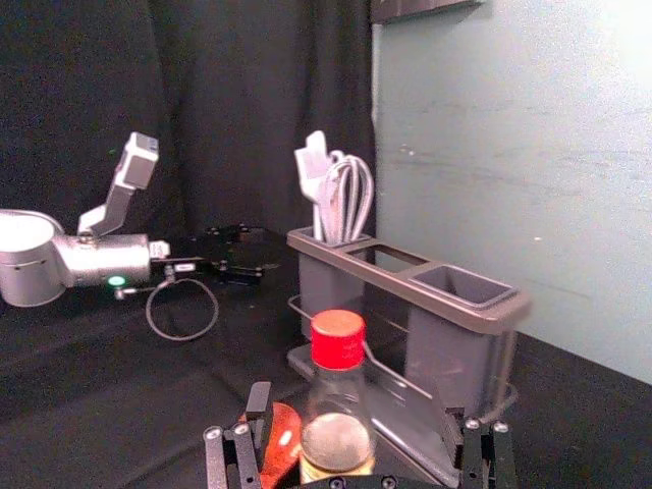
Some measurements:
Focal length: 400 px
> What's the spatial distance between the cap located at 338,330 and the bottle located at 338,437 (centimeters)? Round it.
6 centimetres
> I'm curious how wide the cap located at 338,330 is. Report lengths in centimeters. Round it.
3 centimetres
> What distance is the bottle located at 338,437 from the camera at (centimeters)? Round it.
22 centimetres
